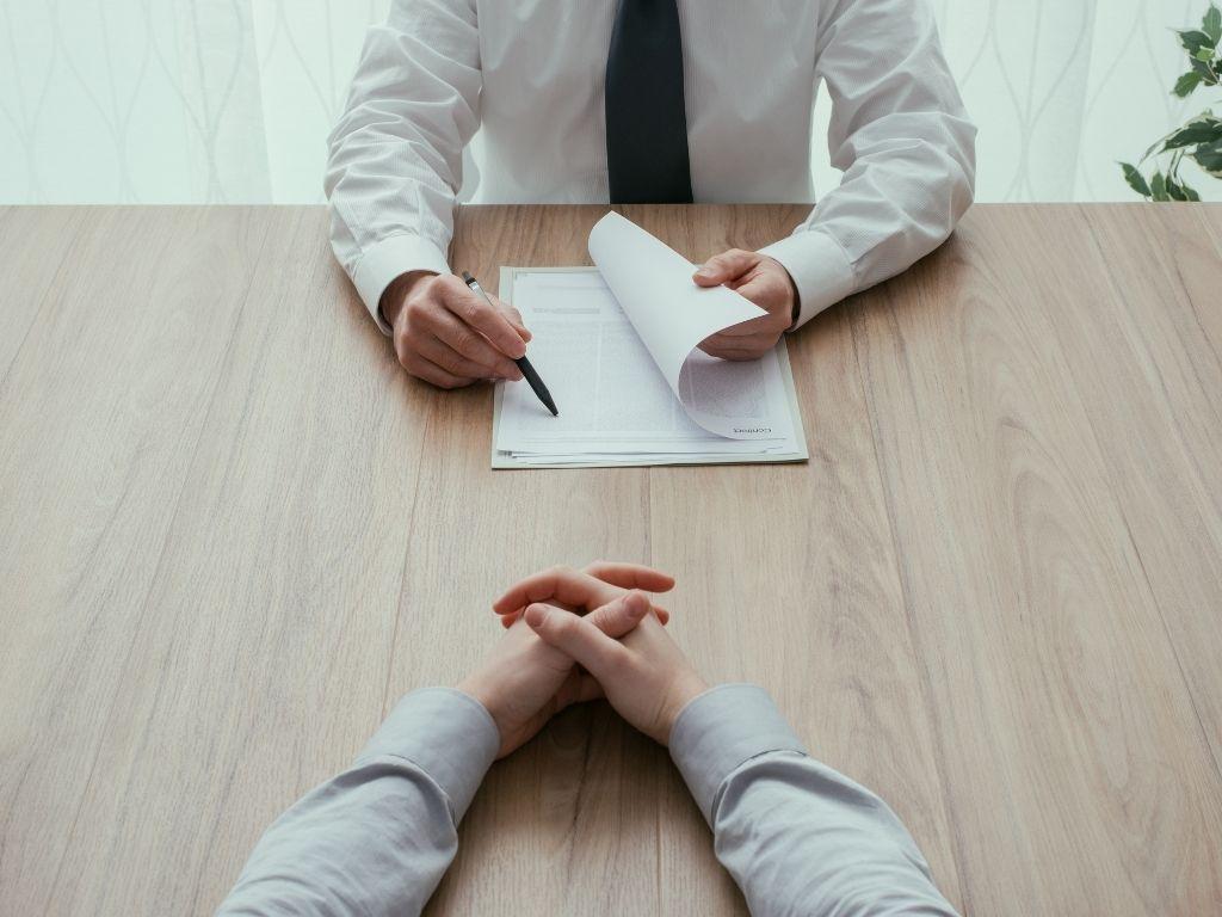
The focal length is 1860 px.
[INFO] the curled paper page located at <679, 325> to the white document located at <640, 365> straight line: 0.05 m
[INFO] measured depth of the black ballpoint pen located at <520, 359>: 1.30 m
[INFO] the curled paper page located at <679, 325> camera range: 1.30 m
